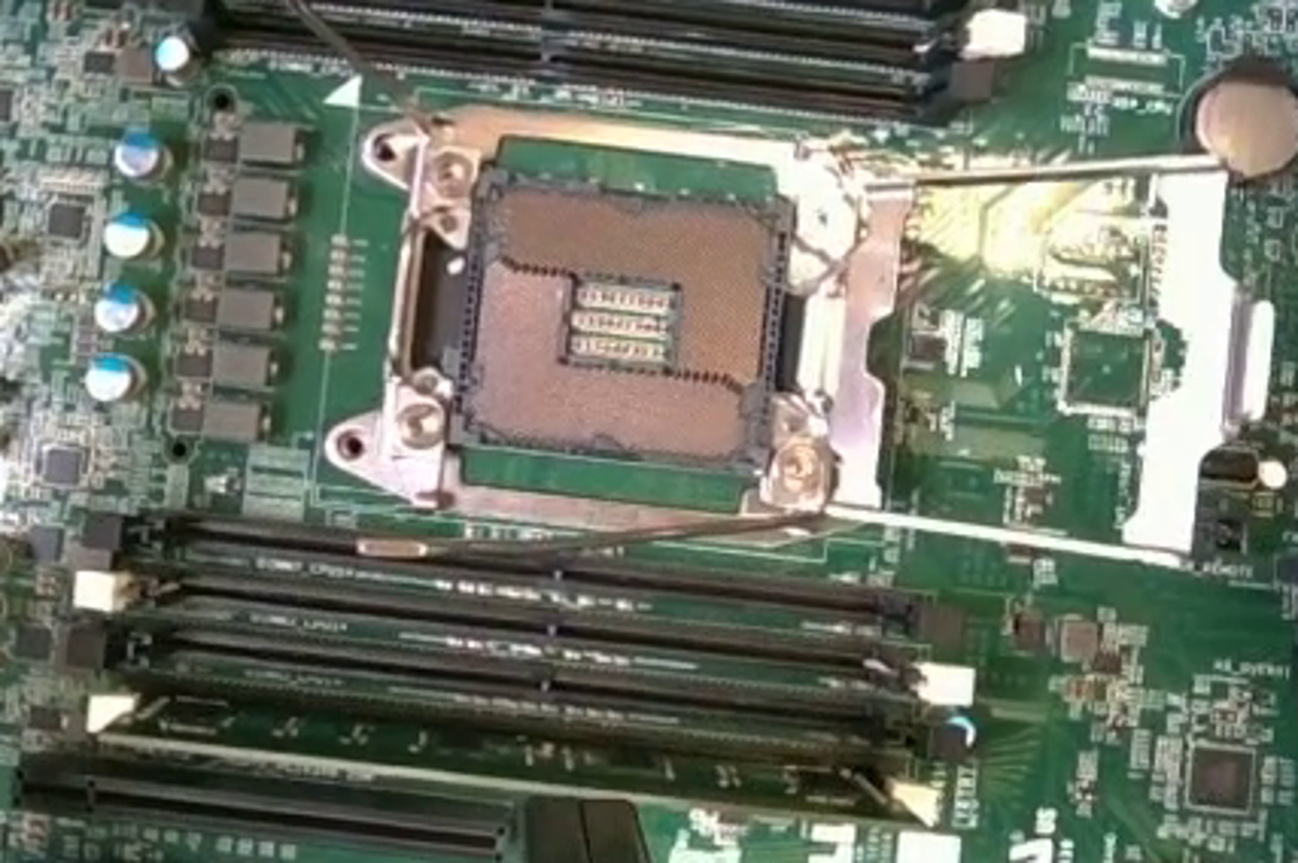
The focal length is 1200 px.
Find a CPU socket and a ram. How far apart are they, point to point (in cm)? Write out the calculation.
CPU socket: pixel (600, 317), depth ≈ 22.5 cm
Ram: pixel (493, 752), depth ≈ 20.9 cm
Difference in the image plane ≈ 7.9 cm
Depth difference = 22.5 - 20.9 = 1.6 cm
Total distance = √(difference in the image plane² + depth difference²) = √(7.9² + 1.6²) = 8.1 cm
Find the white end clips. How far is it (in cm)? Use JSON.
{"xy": [946, 694], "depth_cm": 20.5}
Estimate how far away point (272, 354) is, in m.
0.222
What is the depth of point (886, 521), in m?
0.209
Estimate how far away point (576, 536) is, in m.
0.223
